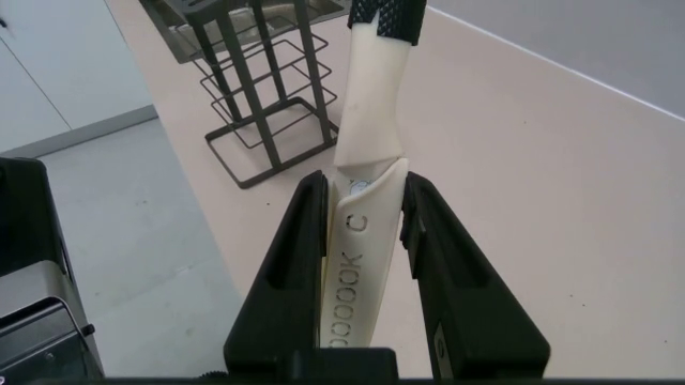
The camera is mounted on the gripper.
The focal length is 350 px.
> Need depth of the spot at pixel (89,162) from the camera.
169.8 cm
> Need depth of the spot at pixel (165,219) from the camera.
139.1 cm
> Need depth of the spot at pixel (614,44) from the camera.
49.7 cm
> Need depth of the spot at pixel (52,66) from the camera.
145.8 cm
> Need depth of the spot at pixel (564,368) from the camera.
25.5 cm
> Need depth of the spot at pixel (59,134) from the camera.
163.8 cm
